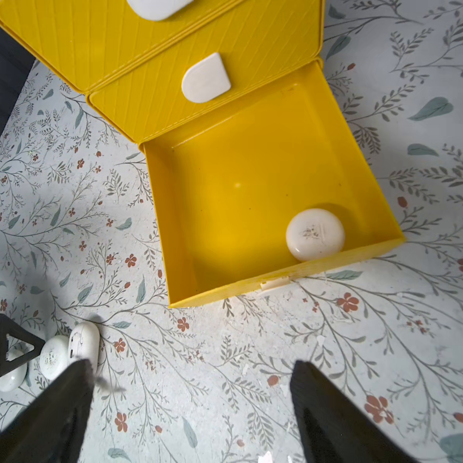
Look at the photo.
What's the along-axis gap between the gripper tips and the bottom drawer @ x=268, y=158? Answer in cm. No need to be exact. 23 centimetres.
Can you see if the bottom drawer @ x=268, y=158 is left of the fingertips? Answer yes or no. No.
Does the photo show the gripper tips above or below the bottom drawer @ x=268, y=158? Below.
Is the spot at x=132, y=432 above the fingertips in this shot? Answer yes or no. No.
